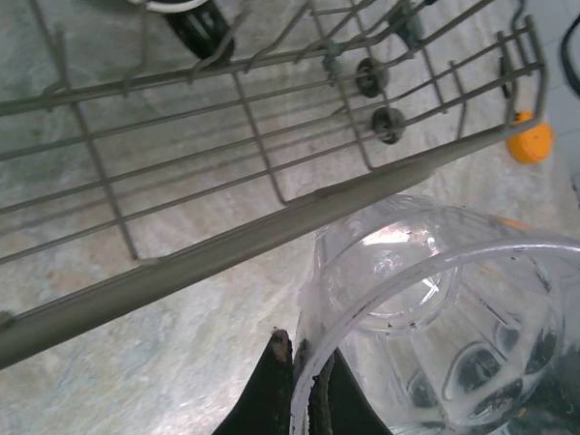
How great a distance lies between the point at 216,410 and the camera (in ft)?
0.911

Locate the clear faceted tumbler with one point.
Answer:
(442, 304)

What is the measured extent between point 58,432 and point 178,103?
236mm

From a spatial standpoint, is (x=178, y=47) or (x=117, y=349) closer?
(x=117, y=349)

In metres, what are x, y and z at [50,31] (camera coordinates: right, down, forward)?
(-0.165, -0.128, 0.261)

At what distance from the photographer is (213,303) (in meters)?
0.286

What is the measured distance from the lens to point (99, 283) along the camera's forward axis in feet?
0.837

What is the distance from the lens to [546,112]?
549 mm

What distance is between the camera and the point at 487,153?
44.2 centimetres

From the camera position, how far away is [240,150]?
1.015 feet

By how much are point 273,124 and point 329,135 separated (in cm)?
5.6

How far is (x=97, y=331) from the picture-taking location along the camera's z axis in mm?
252

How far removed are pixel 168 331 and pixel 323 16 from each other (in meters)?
0.310

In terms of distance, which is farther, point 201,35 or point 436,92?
point 436,92

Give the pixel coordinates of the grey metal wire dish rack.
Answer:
[229, 249]

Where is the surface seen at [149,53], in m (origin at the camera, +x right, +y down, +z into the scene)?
(-0.107, -0.124, 0.288)

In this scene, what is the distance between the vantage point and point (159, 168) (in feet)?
0.920

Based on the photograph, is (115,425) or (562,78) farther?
(562,78)

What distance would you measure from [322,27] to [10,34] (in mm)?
246
